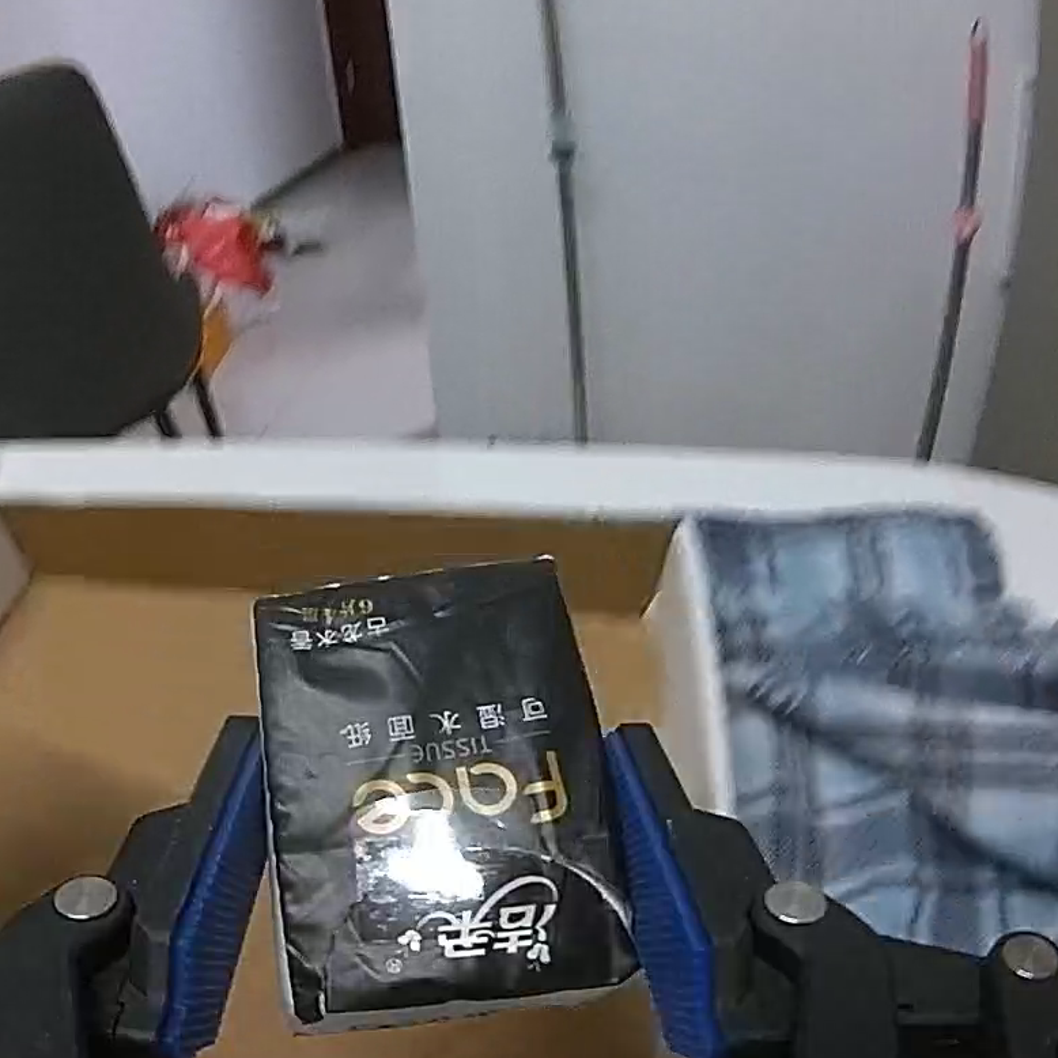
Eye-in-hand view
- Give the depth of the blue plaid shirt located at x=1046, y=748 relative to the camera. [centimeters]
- 17.0 cm
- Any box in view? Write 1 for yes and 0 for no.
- 1
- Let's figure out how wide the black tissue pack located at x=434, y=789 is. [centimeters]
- 4.5 cm
